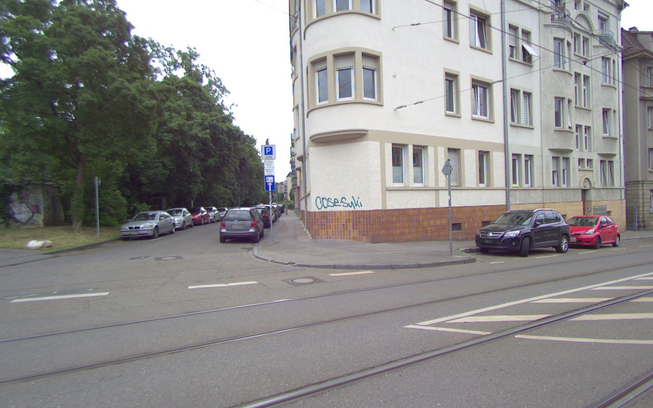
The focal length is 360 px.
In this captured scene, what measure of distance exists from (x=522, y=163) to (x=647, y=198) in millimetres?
17646

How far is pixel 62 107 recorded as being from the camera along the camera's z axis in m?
20.6

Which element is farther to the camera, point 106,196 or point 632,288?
point 106,196

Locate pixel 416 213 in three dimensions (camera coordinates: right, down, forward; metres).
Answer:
(3.84, 0.41, 15.20)

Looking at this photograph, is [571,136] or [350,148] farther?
[571,136]

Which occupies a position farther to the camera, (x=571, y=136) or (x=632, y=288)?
(x=571, y=136)

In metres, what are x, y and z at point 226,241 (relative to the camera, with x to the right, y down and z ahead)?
(-4.53, 1.65, 16.12)

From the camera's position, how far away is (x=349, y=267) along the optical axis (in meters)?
9.43

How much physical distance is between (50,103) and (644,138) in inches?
1628

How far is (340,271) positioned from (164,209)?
94.6ft

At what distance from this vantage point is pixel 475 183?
56.5 ft

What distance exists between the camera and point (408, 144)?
15.0 metres

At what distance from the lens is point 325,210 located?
48.3 ft

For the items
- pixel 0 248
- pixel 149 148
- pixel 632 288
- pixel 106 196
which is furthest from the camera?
pixel 106 196

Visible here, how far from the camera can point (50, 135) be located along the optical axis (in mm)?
16901

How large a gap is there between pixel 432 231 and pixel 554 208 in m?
10.3

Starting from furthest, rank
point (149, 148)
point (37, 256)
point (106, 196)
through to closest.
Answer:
point (106, 196) > point (149, 148) > point (37, 256)

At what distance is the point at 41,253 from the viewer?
512 inches

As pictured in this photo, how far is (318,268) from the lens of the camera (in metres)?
9.58

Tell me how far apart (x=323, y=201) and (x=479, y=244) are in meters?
6.39

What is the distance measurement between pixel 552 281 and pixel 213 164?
35.7 meters

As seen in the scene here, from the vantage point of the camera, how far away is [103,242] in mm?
17028

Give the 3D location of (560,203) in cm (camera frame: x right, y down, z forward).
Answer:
(1402, -3, 2128)
